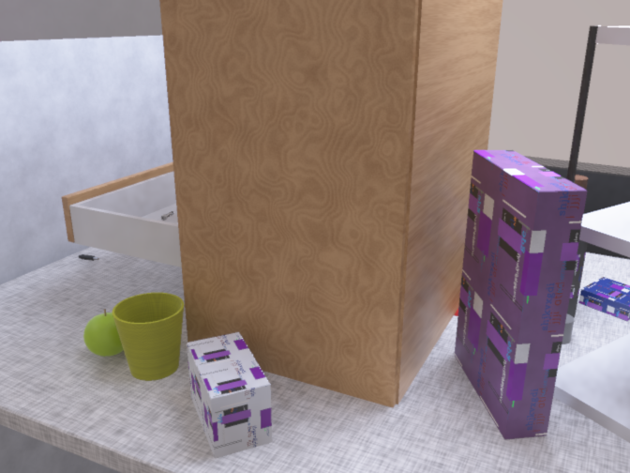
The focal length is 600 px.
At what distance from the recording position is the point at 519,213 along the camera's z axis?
2.053 ft

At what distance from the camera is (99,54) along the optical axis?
3.967 ft

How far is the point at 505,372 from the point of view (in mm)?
677

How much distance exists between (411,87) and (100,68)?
0.815 metres

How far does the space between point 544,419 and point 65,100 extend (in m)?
0.983

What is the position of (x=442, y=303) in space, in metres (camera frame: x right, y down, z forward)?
(0.190, 0.100, 0.888)

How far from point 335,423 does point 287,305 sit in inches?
6.17

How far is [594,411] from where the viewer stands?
713 millimetres

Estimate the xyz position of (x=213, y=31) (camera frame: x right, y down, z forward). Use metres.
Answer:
(-0.115, -0.233, 0.698)

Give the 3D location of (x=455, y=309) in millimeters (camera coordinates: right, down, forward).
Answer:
(229, 119, 975)

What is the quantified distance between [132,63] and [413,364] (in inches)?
34.87

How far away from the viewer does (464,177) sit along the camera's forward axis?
880mm

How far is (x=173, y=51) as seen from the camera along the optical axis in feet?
2.399

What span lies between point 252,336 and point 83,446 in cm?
23.5

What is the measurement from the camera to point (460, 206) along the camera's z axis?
89.0 centimetres

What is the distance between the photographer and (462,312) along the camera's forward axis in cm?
81.6

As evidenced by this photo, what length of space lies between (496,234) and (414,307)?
0.454 feet

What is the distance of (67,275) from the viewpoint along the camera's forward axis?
1126mm
